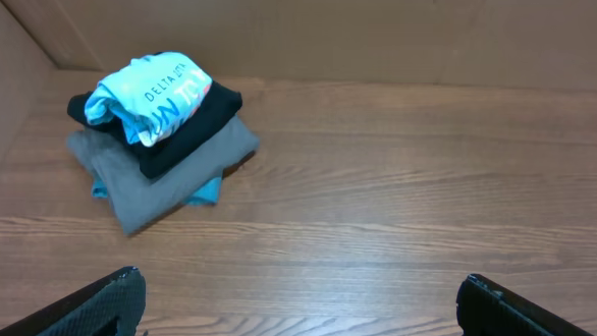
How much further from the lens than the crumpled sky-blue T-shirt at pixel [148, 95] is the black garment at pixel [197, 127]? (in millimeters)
86 mm.
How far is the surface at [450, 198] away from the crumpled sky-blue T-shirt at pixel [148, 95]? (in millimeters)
580 mm.
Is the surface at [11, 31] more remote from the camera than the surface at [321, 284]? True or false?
True.
